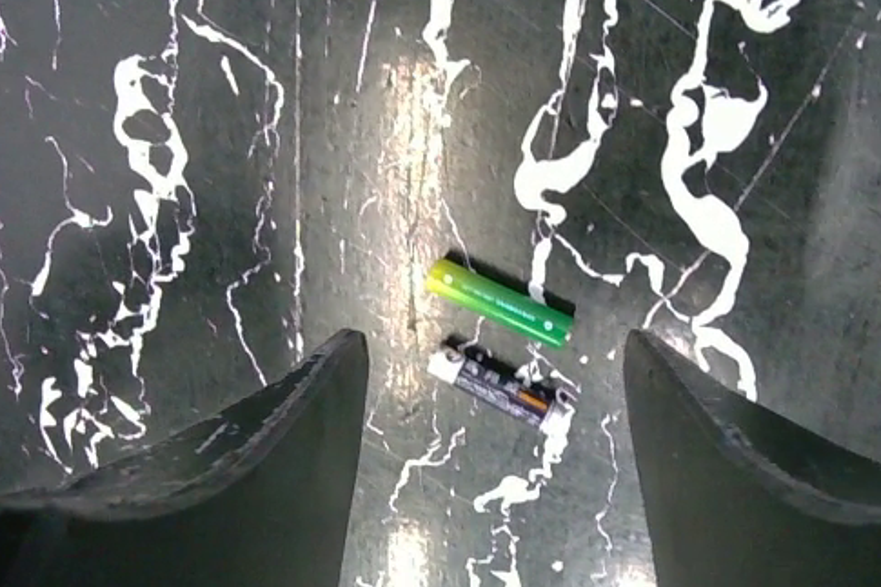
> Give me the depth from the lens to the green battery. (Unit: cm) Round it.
About 20 cm.
